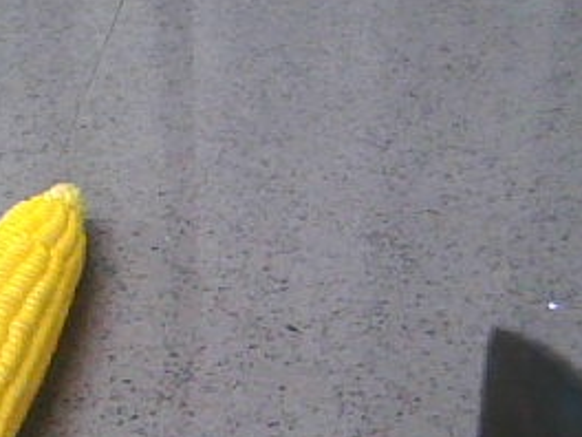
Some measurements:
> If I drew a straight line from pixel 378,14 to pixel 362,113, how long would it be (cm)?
12.5cm
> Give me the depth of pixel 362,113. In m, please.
0.591m
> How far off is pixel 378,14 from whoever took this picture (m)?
0.692m
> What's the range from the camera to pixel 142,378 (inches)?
16.6in
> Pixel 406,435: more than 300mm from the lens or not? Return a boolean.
True
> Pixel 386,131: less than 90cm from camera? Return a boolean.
True
